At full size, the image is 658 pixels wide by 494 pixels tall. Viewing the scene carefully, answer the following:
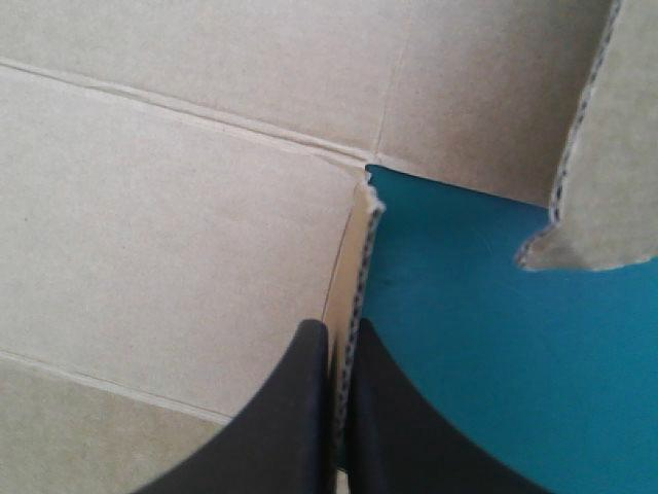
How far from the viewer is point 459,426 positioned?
18.7 centimetres

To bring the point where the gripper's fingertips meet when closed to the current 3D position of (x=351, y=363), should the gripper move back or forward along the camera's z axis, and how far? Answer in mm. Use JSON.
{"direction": "back", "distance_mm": 25}

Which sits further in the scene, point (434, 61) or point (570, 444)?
point (570, 444)

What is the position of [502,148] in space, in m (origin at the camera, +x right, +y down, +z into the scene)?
(0.053, -0.023, 0.155)

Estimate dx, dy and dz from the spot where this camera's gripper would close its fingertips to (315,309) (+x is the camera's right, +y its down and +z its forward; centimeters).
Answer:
(-0.6, -0.1, 5.9)

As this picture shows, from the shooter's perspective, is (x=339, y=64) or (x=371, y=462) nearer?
(x=371, y=462)

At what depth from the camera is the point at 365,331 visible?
0.110 meters

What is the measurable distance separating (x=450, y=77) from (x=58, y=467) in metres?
0.224

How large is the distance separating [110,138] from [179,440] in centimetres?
12.2

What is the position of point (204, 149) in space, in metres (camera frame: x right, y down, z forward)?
(-0.042, -0.025, 0.171)

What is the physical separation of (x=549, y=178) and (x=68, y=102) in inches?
6.26

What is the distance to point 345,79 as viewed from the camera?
157mm

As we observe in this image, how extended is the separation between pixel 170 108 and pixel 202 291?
0.216ft

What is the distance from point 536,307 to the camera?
0.558 feet

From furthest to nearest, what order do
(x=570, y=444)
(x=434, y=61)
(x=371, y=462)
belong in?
(x=570, y=444), (x=434, y=61), (x=371, y=462)

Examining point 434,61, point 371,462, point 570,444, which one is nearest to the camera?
point 371,462

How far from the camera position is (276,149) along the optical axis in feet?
0.547

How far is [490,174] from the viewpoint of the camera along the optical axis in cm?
15.8

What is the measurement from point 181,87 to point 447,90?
0.085m

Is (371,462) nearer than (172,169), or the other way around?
(371,462)

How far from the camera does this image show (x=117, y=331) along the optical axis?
0.647ft

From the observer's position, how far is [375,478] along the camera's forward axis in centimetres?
6.2

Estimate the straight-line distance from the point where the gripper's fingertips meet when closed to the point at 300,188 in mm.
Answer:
65

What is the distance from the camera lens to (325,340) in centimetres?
10.6

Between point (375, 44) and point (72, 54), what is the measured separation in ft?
0.327

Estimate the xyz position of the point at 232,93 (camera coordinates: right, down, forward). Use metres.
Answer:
(-0.031, -0.042, 0.164)

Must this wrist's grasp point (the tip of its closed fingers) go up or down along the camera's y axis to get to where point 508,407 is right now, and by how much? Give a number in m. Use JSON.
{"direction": "down", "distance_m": 0.033}
